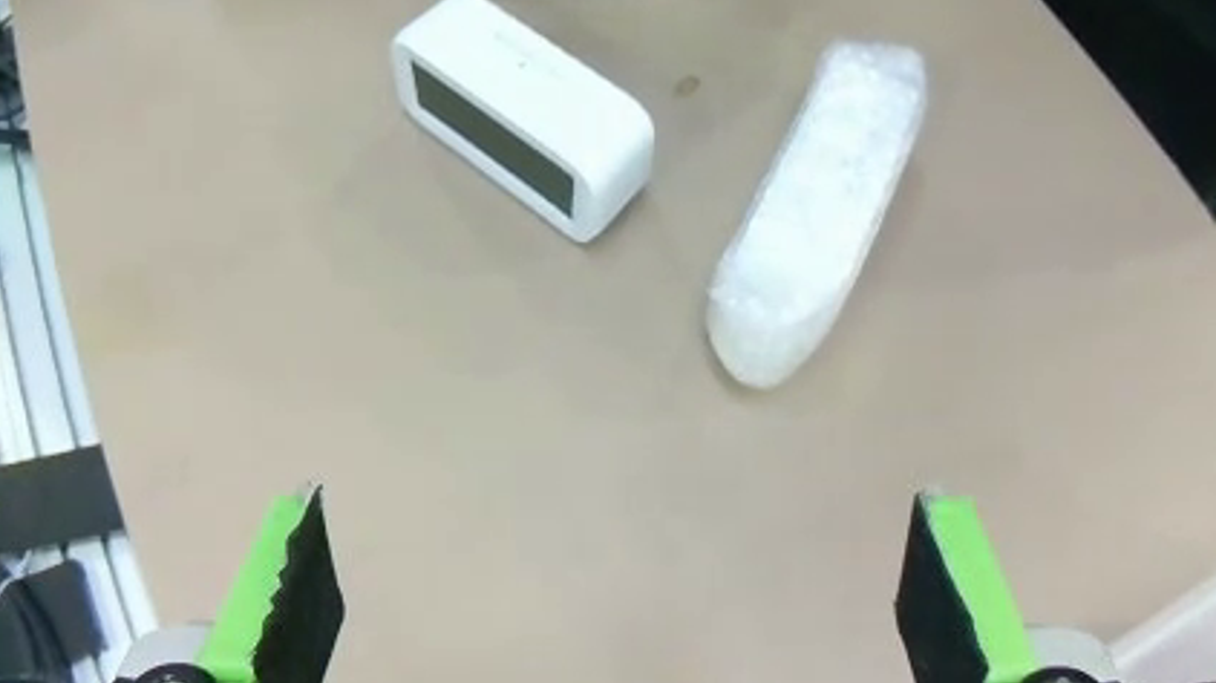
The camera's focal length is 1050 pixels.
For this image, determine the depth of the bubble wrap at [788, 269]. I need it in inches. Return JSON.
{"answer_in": 16.9}

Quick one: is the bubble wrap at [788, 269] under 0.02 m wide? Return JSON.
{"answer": false}

